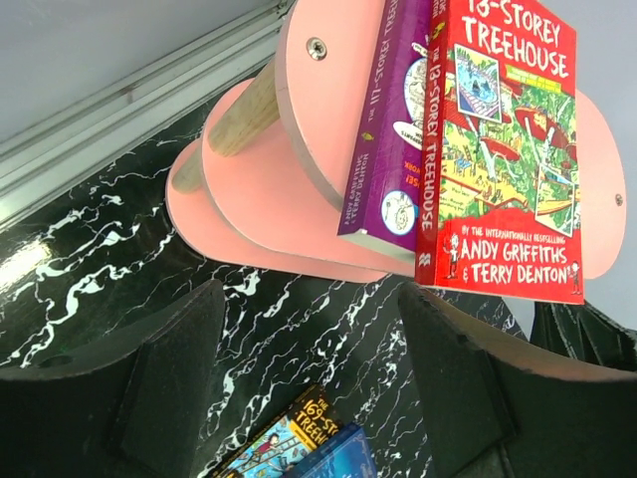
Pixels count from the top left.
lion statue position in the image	Not found.
measured depth of the spot at <192, 217>	499 mm.
purple book (x, y)	<393, 119>
lens-to-spot at <191, 132> distance	536 mm.
